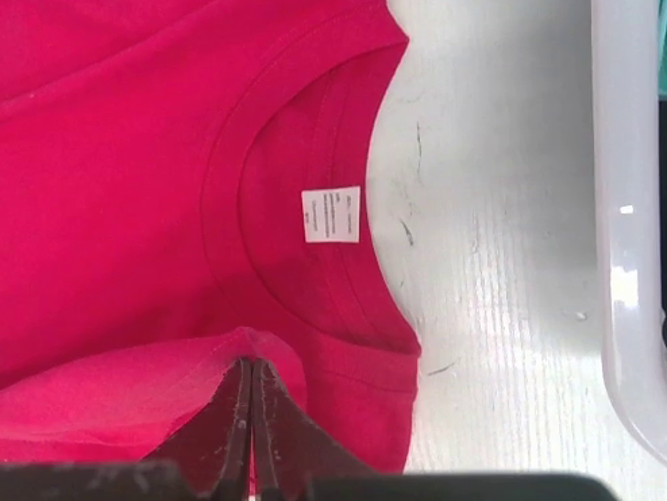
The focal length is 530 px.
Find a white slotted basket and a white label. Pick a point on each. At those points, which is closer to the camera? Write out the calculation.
White slotted basket: pixel (625, 292), depth ≈ 13.0 cm
White label: pixel (330, 215), depth ≈ 24.7 cm
Compare the depths: 13.0 < 24.7
Answer: white slotted basket
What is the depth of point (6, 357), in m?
0.342
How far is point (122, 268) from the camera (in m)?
0.302
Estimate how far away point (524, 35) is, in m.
0.220
